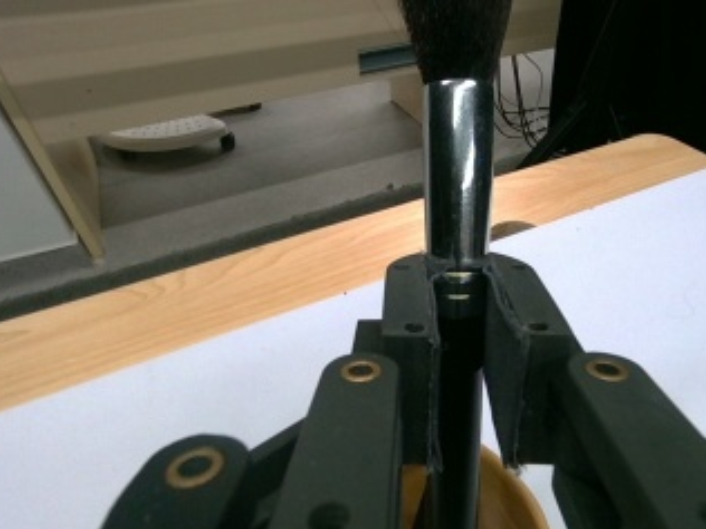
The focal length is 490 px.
Taking its longest dimension, the silver ferrule measures about 0.031 meters.
The width of the silver ferrule is 0.011 meters.
